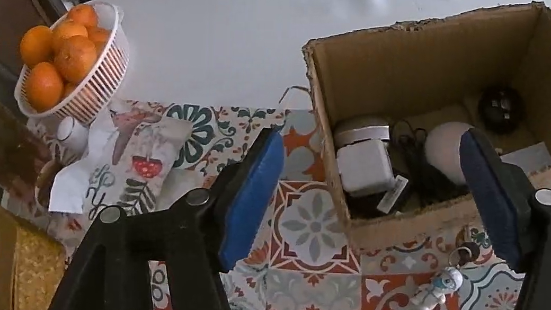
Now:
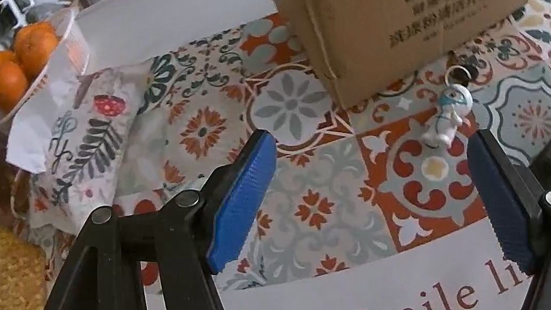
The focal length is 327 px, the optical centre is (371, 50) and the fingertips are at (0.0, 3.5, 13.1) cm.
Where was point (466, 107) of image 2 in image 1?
[453, 290]
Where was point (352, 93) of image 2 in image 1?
[367, 237]
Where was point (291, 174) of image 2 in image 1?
[301, 288]
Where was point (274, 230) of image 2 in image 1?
out of view
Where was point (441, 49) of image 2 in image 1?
[459, 216]
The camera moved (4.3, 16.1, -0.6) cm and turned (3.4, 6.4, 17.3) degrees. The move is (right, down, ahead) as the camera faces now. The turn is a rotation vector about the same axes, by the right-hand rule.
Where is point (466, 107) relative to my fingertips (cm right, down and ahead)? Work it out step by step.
Same point in image 1: (453, 290)
Lens distortion: too large to triangulate
Estimated depth ≈ 23.6 cm
Right of the camera ≈ 7.2 cm
Down from the camera ≈ 4.3 cm
From the fingertips = (right, down, depth) − fingertips = (7.2, 4.3, 23.6) − (0.0, 3.5, 13.1) = (7.2, 0.8, 10.5) cm
Between the fingers? no
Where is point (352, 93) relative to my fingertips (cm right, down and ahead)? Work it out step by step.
Same point in image 1: (367, 237)
Lens distortion: too large to triangulate
Estimated depth ≈ 25.7 cm
Right of the camera = (x − centre x) × depth / focal length = (352 − 371) × 25.7 / 327 = -1.5 cm
Down from the camera = (y − centre y) × depth / focal length = (93 − 50) × 25.7 / 327 = 3.4 cm
From the fingertips = (right, down, depth) − fingertips = (-1.5, 3.4, 25.7) − (0.0, 3.5, 13.1) = (-1.5, -0.1, 12.6) cm
Between the fingers? no
